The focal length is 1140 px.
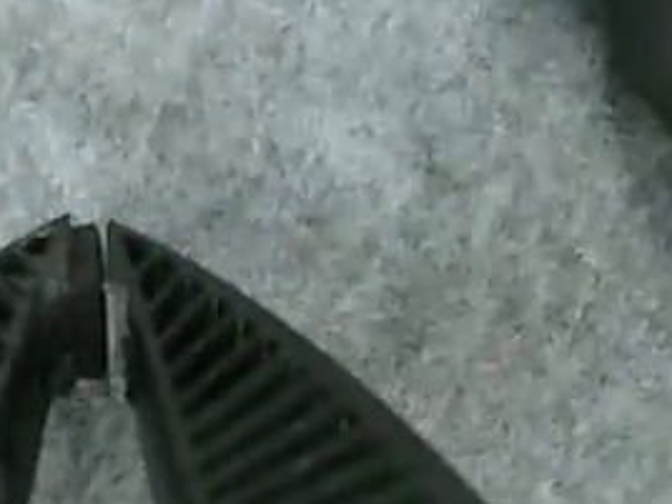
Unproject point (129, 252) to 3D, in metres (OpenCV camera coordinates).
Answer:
(-0.023, 0.000, 0.126)

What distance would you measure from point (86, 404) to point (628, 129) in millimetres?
81

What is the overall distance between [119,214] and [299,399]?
4.2 cm

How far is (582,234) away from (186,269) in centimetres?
6.2

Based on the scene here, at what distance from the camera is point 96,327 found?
0.125m

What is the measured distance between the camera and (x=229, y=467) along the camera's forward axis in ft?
0.322

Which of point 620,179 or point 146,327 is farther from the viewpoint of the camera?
point 620,179

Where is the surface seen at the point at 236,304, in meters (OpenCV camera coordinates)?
(-0.010, 0.005, 0.117)

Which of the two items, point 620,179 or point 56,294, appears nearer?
point 56,294

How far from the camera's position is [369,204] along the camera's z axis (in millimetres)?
148

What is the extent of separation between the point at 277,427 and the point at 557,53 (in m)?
0.075

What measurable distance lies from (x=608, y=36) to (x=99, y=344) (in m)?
0.079

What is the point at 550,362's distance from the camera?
0.159 meters

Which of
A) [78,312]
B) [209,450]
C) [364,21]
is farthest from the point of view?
[364,21]

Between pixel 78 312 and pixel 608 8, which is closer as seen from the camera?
pixel 78 312

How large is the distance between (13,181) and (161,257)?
0.023m

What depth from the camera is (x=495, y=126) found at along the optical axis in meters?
0.153

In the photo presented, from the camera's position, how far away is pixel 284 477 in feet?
0.320

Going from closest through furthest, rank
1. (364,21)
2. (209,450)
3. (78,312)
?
1. (209,450)
2. (78,312)
3. (364,21)

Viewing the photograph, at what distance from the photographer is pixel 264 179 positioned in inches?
5.61

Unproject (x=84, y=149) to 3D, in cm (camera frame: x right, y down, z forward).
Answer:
(-3.0, -1.2, 13.4)

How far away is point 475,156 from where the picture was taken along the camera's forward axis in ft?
0.500

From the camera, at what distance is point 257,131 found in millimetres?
141
